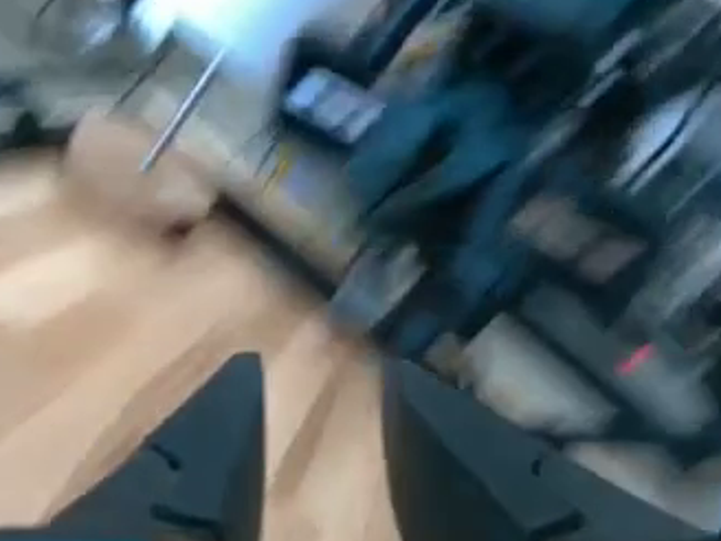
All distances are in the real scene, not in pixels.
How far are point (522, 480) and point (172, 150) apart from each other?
0.638m

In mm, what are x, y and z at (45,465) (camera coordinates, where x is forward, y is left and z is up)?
(349, 163, -101)

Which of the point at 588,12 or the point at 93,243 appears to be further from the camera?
the point at 93,243

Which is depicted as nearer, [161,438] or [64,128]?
[161,438]

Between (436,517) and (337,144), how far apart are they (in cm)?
26.5

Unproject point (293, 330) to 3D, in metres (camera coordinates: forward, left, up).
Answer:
(0.633, 0.062, -0.054)

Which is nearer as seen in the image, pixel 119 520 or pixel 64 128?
pixel 119 520

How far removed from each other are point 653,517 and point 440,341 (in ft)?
2.165

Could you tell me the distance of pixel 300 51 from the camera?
33.9cm

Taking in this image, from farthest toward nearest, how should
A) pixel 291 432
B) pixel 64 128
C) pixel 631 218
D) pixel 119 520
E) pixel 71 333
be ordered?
pixel 64 128 > pixel 291 432 > pixel 71 333 > pixel 631 218 > pixel 119 520

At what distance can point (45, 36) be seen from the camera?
9.587 feet

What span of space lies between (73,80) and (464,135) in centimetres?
285.6

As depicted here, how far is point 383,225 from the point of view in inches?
11.81

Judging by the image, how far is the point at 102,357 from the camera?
0.438 metres

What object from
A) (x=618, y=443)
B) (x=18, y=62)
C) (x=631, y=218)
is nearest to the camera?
(x=631, y=218)

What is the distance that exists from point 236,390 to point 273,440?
41.9cm

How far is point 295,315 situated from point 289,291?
0.132ft

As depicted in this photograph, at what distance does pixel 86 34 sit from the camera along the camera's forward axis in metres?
2.925

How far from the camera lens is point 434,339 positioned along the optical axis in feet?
2.344

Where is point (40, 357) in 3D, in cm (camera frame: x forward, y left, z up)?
(40.2, 19.0, -5.2)

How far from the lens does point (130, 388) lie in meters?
0.435

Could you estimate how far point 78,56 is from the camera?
2.983 m

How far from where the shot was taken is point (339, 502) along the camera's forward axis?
493mm
